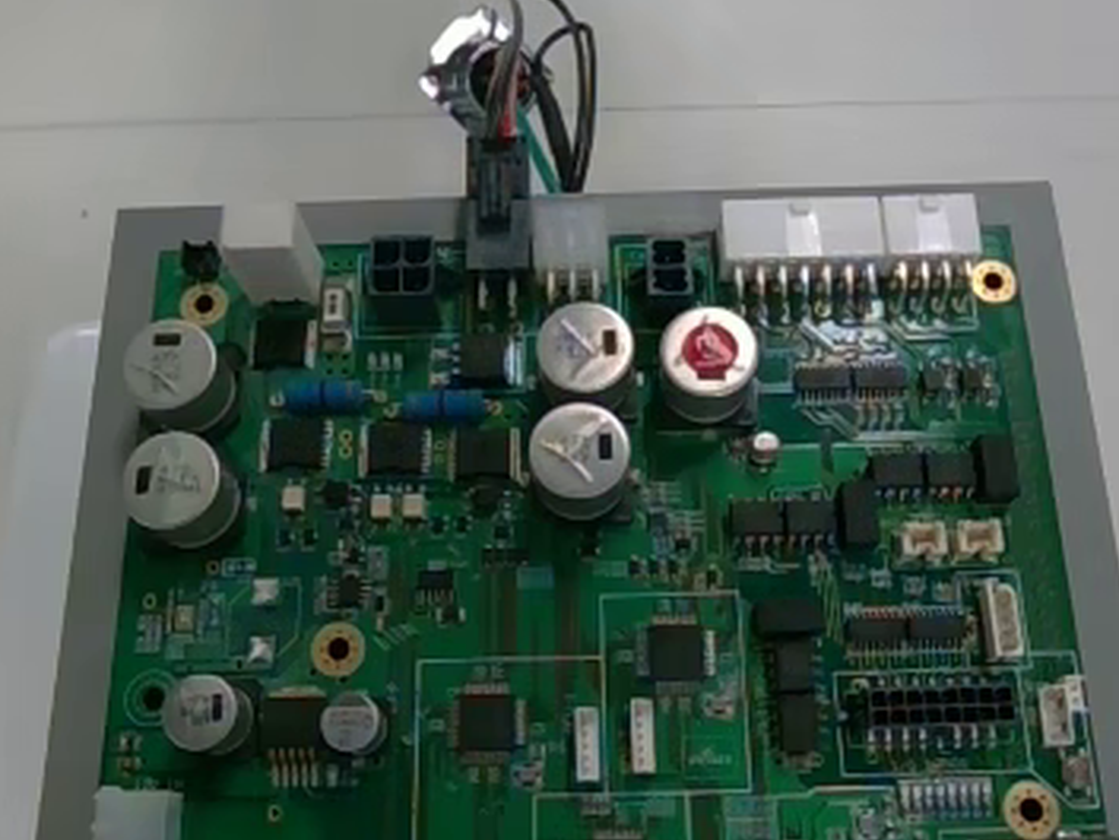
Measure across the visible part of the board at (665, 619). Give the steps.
True span ≈ 17.2 cm
Edges: (118, 638), (1069, 605)
Apparent span = √((1069 - 118)² + (638 - 605)²) = 952 px
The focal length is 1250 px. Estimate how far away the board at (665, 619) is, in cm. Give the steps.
Distance from the camera = focal length · true span / apparent span = 1250 · 17.2 / 952 = 22.6 cm
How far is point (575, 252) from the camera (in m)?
0.24
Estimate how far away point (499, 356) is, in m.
0.24
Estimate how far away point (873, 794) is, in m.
0.21
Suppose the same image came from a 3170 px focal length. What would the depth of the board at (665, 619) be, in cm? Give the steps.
Distance from the camera = focal length · true span / apparent span = 3170 · 17.2 / 952 = 57.3 cm
